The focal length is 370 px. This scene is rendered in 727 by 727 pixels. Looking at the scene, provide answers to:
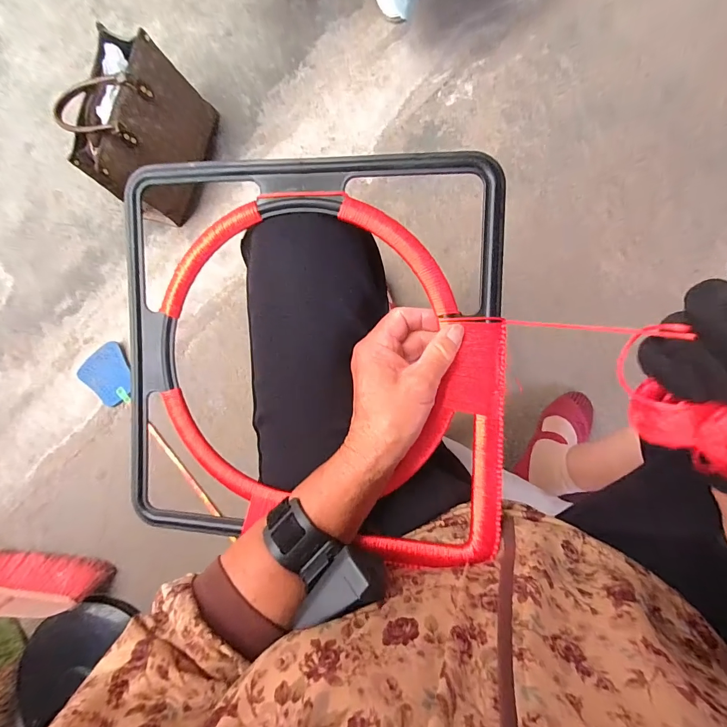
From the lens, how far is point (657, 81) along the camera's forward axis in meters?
0.747

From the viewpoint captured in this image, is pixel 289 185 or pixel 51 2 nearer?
pixel 289 185

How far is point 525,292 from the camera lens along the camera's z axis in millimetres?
794

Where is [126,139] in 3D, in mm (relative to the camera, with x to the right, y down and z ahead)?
(-475, -450, 747)

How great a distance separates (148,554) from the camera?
1.042 m

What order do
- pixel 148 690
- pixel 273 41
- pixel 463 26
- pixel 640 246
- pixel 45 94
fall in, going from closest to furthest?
pixel 148 690 < pixel 640 246 < pixel 463 26 < pixel 273 41 < pixel 45 94

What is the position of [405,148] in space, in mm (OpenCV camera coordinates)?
(93, -483, 833)

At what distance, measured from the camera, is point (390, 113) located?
0.850 metres

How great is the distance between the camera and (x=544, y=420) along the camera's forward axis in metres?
0.687

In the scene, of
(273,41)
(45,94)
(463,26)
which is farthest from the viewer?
(45,94)

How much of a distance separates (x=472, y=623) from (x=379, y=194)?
82.4 cm

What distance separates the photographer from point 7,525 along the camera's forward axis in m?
1.002

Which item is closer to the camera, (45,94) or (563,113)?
(563,113)

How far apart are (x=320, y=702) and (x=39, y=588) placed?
3.563ft

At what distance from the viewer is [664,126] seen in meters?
0.756

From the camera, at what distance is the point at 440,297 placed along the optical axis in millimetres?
305

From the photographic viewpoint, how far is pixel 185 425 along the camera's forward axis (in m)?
0.344

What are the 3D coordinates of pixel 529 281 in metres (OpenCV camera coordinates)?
(0.354, -0.176, 0.793)

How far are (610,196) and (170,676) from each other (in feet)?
3.225

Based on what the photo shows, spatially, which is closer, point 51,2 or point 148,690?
point 148,690

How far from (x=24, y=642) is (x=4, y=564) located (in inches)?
7.90

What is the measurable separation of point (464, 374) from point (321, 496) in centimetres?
14.4

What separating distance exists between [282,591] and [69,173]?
1225mm
